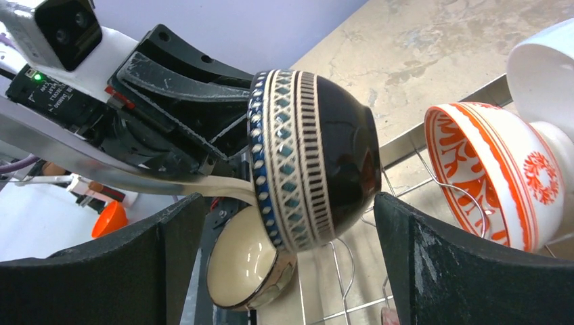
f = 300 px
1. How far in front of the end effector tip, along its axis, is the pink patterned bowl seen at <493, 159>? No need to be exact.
1 cm
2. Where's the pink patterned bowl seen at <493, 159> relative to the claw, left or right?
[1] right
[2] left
1
